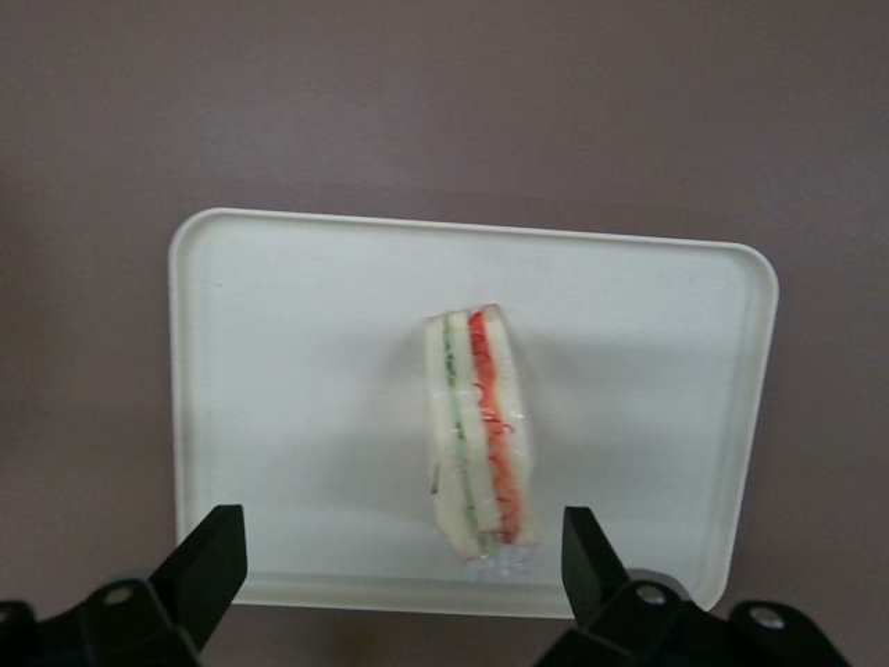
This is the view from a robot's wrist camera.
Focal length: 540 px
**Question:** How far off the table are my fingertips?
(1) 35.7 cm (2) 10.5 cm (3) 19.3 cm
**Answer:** 3

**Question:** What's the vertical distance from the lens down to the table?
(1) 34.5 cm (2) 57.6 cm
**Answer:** 1

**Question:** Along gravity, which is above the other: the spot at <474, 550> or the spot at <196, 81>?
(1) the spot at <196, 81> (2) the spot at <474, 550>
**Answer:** 2

